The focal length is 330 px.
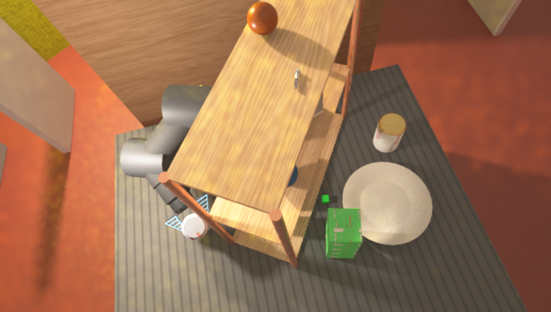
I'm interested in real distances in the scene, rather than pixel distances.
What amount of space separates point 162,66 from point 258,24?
27.86 inches

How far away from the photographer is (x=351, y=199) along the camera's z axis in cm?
93.2

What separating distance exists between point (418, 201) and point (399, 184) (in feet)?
0.221

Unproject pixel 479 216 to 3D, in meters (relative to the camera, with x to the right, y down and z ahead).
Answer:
(1.011, 0.301, 1.639)

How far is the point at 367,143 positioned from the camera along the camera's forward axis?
3.344 feet

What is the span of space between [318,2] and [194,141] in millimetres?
366

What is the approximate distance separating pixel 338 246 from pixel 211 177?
14.76 inches

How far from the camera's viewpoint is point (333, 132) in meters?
1.037

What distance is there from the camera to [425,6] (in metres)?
2.302

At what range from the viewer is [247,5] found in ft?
3.406

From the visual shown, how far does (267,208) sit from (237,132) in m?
0.139

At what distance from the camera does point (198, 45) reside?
3.717 ft

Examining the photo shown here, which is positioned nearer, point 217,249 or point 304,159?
point 304,159

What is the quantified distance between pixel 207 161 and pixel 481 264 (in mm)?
750

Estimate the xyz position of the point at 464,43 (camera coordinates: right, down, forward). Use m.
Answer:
(1.208, -0.717, 2.121)

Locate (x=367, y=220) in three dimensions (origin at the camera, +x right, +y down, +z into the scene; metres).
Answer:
(0.252, 0.177, 0.909)

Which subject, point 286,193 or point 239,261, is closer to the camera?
point 286,193

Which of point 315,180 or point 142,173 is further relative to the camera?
point 315,180

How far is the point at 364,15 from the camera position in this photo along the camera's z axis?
1177mm

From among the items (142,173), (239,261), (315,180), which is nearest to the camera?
(142,173)

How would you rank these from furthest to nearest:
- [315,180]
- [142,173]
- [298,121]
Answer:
[315,180], [142,173], [298,121]

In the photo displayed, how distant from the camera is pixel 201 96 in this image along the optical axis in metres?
0.726

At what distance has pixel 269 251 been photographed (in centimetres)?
89.7
